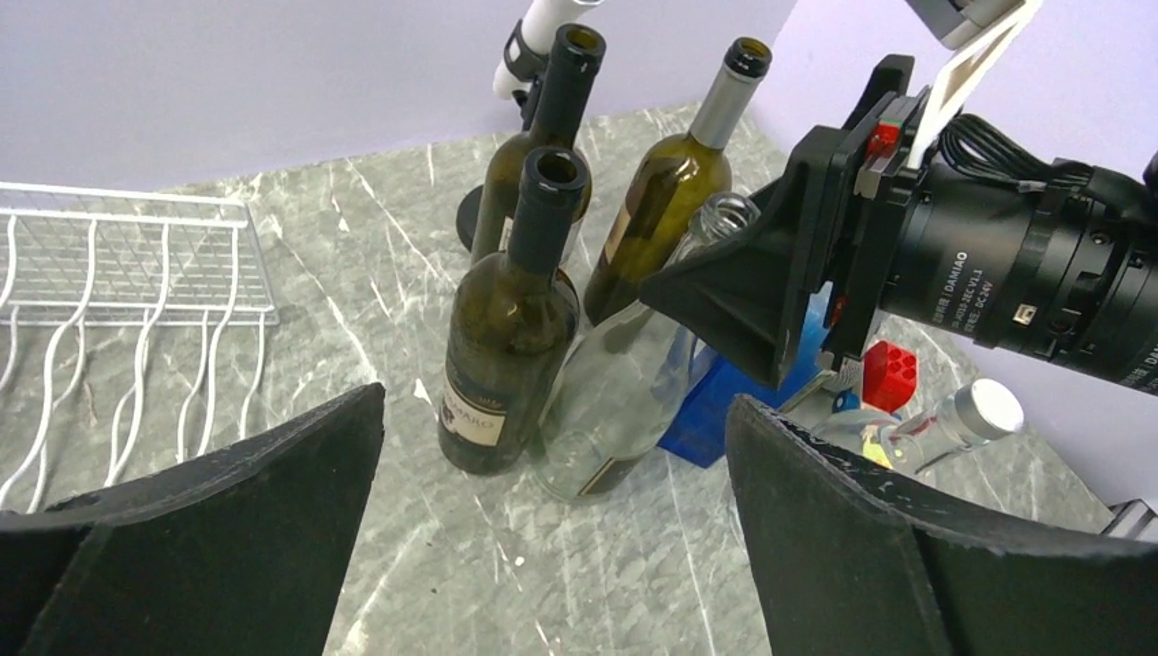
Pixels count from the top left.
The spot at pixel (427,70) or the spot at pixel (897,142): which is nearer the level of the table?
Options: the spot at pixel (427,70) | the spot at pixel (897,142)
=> the spot at pixel (427,70)
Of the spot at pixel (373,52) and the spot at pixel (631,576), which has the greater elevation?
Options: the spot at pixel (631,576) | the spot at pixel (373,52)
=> the spot at pixel (373,52)
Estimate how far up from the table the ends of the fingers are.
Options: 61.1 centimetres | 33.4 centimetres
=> 33.4 centimetres
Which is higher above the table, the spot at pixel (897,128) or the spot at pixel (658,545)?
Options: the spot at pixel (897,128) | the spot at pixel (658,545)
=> the spot at pixel (897,128)
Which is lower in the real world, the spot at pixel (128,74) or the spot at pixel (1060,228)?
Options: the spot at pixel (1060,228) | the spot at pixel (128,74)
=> the spot at pixel (128,74)
